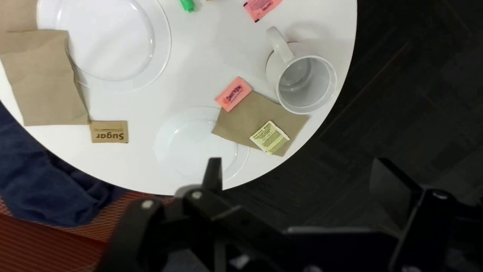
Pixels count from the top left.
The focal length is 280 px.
The brown napkin near (36, 61) has a depth from the camera of 420 mm.
Physically, the pink packet near (237, 91) is about 61 mm in length.
The width across the pink packet near (237, 91) works out to 35 mm.
The distance between the lens and the pink packet near (237, 91) is 497 mm.
The segment joining the mug near (300, 72) and the brown napkin near (36, 61) has a length of 418 mm.
